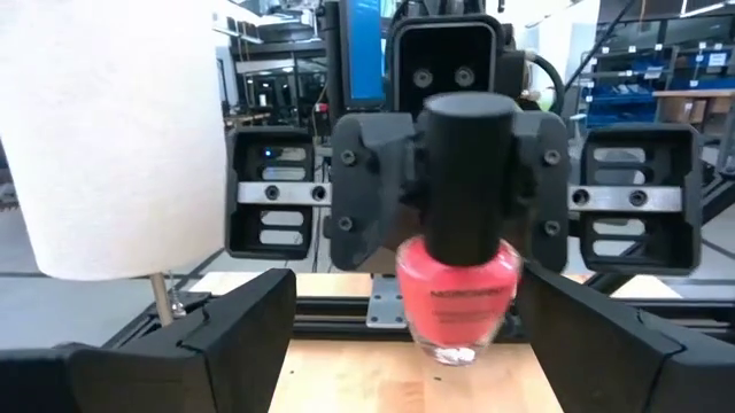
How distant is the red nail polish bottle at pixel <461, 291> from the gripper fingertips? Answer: 31 mm
